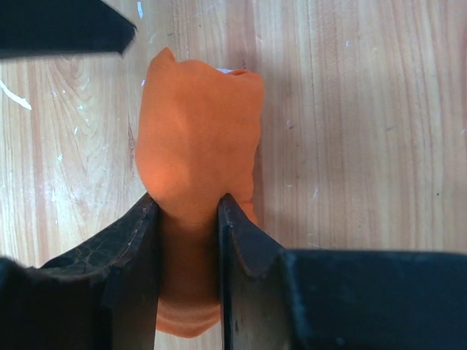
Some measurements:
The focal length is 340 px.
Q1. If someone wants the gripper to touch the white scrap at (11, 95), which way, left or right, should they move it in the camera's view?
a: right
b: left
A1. b

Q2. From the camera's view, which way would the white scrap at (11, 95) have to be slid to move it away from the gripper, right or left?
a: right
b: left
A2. b

